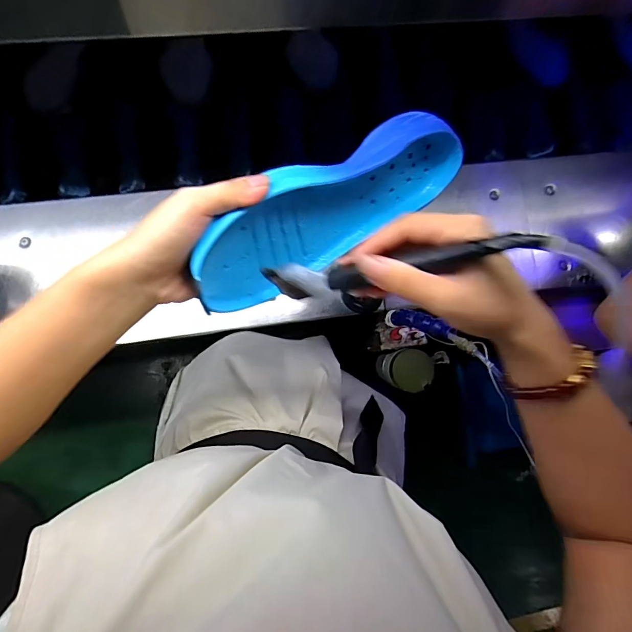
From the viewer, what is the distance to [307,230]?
33.2 cm

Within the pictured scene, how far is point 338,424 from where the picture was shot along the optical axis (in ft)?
1.313

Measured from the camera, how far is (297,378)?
0.445 m

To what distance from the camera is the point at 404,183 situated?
14.50 inches

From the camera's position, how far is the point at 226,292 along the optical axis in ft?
0.969

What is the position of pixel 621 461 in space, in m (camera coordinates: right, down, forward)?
(0.201, 0.096, 0.261)

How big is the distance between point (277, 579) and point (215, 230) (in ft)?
0.642

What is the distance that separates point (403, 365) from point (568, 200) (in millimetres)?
439

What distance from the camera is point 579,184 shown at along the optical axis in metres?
0.726

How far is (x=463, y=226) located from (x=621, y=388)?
719 mm

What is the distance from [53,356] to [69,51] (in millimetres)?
535

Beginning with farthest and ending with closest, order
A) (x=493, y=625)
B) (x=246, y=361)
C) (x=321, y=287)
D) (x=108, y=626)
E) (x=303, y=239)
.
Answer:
(x=246, y=361) → (x=303, y=239) → (x=321, y=287) → (x=493, y=625) → (x=108, y=626)

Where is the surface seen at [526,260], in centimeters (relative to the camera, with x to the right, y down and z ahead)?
(39.2, -10.4, 73.8)

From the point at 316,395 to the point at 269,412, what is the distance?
0.181 feet

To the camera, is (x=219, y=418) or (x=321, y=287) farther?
(x=219, y=418)

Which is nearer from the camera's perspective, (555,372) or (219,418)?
(555,372)

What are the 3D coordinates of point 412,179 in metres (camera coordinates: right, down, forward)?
(0.091, -0.128, 0.373)

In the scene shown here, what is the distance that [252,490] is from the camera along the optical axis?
21.9 centimetres

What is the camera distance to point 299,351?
1.675ft

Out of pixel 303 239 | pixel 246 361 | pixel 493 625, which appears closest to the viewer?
pixel 493 625

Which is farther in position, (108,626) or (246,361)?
(246,361)

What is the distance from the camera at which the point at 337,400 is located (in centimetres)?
42.4

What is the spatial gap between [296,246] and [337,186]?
0.193 feet
